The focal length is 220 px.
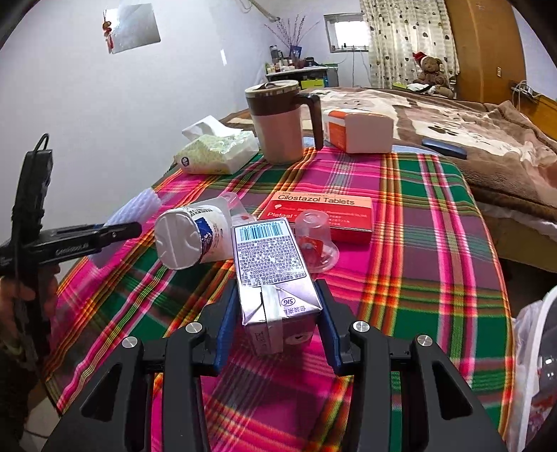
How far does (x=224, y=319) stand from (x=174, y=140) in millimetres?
1545

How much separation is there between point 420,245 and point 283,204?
0.144 metres

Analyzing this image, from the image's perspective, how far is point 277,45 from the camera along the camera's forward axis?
6.419ft

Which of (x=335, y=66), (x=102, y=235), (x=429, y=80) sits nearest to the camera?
(x=102, y=235)

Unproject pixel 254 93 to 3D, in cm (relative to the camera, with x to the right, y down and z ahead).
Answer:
(-3.5, -19.7, 28.3)

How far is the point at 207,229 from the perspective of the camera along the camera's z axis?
0.530ft

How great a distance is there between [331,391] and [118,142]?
140.8 centimetres

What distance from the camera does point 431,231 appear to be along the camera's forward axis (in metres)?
0.184

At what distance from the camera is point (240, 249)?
12.0 centimetres

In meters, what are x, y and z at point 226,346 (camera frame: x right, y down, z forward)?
(-0.020, 0.046, 0.074)

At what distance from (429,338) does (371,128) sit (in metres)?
0.326

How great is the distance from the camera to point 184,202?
316mm

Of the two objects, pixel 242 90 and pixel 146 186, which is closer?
pixel 146 186

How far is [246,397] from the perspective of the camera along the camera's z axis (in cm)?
11.0

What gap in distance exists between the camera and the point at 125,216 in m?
0.198

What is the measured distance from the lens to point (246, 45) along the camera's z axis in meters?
1.630

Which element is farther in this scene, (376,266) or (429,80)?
(429,80)

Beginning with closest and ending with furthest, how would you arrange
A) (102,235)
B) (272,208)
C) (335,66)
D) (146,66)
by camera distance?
(102,235)
(272,208)
(146,66)
(335,66)

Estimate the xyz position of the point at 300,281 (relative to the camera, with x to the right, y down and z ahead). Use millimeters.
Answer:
(10, 26, 102)

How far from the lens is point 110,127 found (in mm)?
879

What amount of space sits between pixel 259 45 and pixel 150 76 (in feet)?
4.692

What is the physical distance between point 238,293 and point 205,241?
2.61 inches

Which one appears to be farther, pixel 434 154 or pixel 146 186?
pixel 146 186
